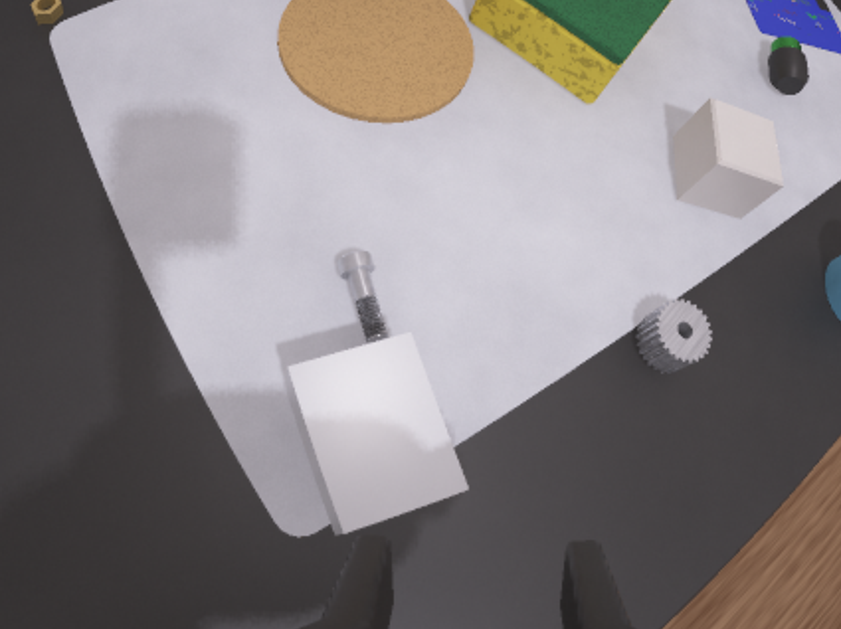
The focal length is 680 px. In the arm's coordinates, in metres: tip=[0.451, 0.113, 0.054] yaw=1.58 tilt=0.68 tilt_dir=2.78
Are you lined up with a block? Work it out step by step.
Block: at (373, 432)
Where the gripper would land if lowered straight down: (401, 565)
Error right in the picture ≈ -0.016 m
Error up in the picture ≈ 0.039 m
Picture right, in the arm's axes = (cos(yaw), sin(yaw)) = (cos(1.58), sin(1.58)) = (-0.009, 1.000)
Picture up, in the arm's axes = (-sin(yaw), cos(yaw)) = (-1.000, -0.009)
Move = error right × picture right + error up × picture up = -0.016 × (-0.009, 1.000) + 0.039 × (-1.000, -0.009) = (-0.039, -0.016) m
Goal = tip + move = (0.451, 0.113) + (-0.039, -0.016) = (0.412, 0.097) m
Distance to move = √((-0.039)² + (-0.016)²) = 0.042 m
Lined up (within 0.02 m)? 0.042 ≥ 0.02, so no
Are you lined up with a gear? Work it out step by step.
Gear: at (673, 337)
Where the gripper would land if lowered straight down: (401, 565)
Error right in the picture ≈ 0.096 m
Error up in the picture ≈ 0.085 m
Picture right, in the arm's axes = (cos(yaw), sin(yaw)) = (cos(1.58), sin(1.58)) = (-0.009, 1.000)
Picture up, in the arm's axes = (-sin(yaw), cos(yaw)) = (-1.000, -0.009)
Move = error right × picture right + error up × picture up = 0.096 × (-0.009, 1.000) + 0.085 × (-1.000, -0.009) = (-0.086, 0.095) m
Goal = tip + move = (0.451, 0.113) + (-0.086, 0.095) = (0.365, 0.208) m
Distance to move = √((-0.086)² + 0.095²) = 0.128 m
Lined up (within 0.02 m)? 0.128 ≥ 0.02, so no
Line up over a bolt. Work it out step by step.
Bolt: at (363, 293)
Where the gripper would land if lowered straight down: (401, 565)
Error right in the picture ≈ -0.020 m
Error up in the picture ≈ 0.089 m
Picture right, in the arm's axes = (cos(yaw), sin(yaw)) = (cos(1.58), sin(1.58)) = (-0.009, 1.000)
Picture up, in the arm's axes = (-sin(yaw), cos(yaw)) = (-1.000, -0.009)
Move = error right × picture right + error up × picture up = -0.020 × (-0.009, 1.000) + 0.089 × (-1.000, -0.009) = (-0.089, -0.021) m
Goal = tip + move = (0.451, 0.113) + (-0.089, -0.021) = (0.362, 0.092) m
Distance to move = √((-0.089)² + (-0.021)²) = 0.091 m
Lined up before the move (within 0.02 m)? 0.091 ≥ 0.02, so no
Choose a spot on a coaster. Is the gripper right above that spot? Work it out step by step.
Coaster: at (374, 46)
Where the gripper would land if lowered straight down: (401, 565)
Error right in the picture ≈ -0.027 m
Error up in the picture ≈ 0.202 m
Picture right, in the arm's axes = (cos(yaw), sin(yaw)) = (cos(1.58), sin(1.58)) = (-0.009, 1.000)
Picture up, in the arm's axes = (-sin(yaw), cos(yaw)) = (-1.000, -0.009)
Move = error right × picture right + error up × picture up = -0.027 × (-0.009, 1.000) + 0.202 × (-1.000, -0.009) = (-0.202, -0.029) m
Goal = tip + move = (0.451, 0.113) + (-0.202, -0.029) = (0.249, 0.084) m
Distance to move = √((-0.202)² + (-0.029)²) = 0.204 m
Lined up (within 0.02 m)? 0.204 ≥ 0.02, so no
